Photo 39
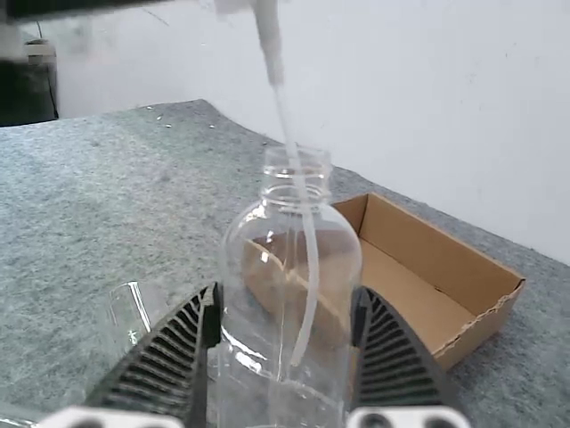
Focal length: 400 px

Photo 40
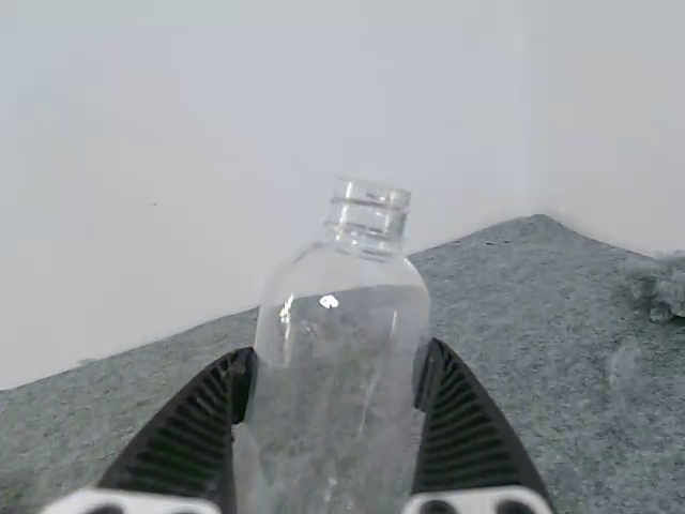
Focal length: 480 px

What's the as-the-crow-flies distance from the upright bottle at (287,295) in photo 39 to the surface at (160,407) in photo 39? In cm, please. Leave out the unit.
5.4

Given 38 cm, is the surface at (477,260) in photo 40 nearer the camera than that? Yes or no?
No

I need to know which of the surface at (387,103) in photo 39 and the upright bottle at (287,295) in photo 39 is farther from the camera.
surface at (387,103) in photo 39

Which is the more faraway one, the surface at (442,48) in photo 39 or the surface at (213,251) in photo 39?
surface at (442,48) in photo 39

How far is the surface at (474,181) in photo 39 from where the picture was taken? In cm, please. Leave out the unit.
47.3

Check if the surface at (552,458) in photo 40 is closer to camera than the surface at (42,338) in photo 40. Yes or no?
Yes

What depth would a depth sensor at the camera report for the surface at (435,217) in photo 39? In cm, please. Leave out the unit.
49.4

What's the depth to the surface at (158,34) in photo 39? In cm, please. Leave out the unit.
79.7

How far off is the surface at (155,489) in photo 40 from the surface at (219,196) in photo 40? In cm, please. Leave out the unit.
40.7

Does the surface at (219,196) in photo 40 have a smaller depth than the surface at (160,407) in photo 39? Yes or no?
No

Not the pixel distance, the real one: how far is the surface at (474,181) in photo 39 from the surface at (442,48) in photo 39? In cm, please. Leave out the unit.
15.5

